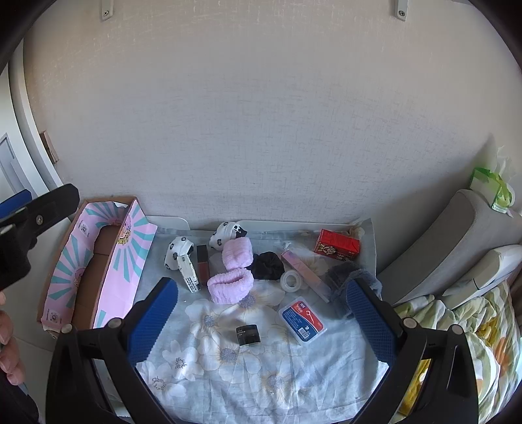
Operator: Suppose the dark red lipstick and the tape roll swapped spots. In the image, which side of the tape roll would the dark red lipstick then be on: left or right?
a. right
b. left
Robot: a
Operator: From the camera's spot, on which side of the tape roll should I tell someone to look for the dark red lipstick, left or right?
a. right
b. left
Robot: b
